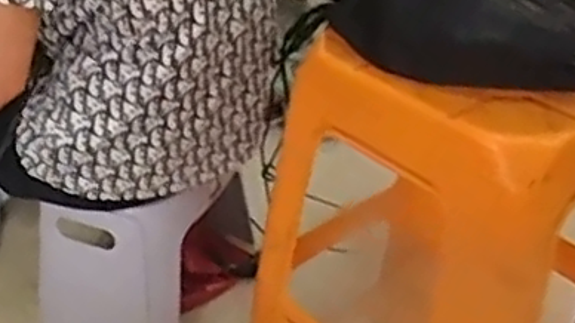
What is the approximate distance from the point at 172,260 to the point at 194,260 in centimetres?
15.0

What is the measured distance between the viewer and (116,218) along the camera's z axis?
102.4 cm

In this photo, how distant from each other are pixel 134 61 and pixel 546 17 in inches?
15.84

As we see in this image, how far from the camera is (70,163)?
0.919 m

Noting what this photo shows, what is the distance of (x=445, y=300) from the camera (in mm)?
834

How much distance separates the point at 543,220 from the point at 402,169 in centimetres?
13.0

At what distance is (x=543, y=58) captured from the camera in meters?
0.830

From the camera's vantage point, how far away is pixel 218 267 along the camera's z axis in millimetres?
1254

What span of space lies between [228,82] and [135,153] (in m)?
0.139

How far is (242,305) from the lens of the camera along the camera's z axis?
125.5 centimetres

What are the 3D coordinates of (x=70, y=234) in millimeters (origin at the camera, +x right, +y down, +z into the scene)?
(-285, 96, 1062)

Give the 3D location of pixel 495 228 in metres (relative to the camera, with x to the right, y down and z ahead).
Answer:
(0.181, 0.061, 0.767)

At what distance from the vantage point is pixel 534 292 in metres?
0.800

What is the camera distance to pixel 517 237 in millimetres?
768

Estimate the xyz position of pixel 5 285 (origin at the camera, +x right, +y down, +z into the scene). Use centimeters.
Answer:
(-46.5, 20.4, 131.6)

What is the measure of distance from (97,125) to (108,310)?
0.303 m

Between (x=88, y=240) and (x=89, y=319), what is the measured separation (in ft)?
0.382

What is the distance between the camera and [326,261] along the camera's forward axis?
4.093ft
